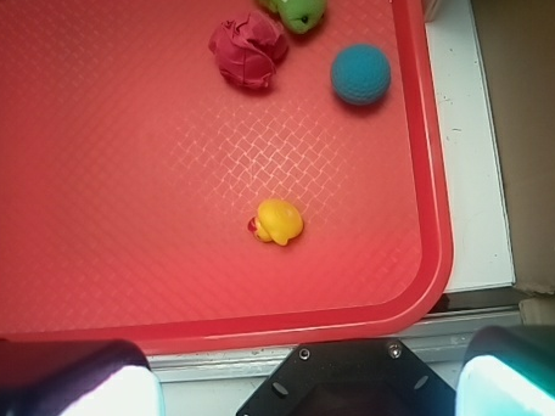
Give a pixel on the tiny bright yellow rubber duck, and its distance along the optical axis in meters.
[276, 223], 0.276 m

Distance of pixel [328, 18] from the lens (meters)?
0.309 m

From where this photo was taken, how far away is the blue knitted ball at pixel [360, 74] (meters)?
0.268 m

camera to the textured red-orange plastic tray at pixel [73, 288] distance pls
(Unit: meters)
0.302 m

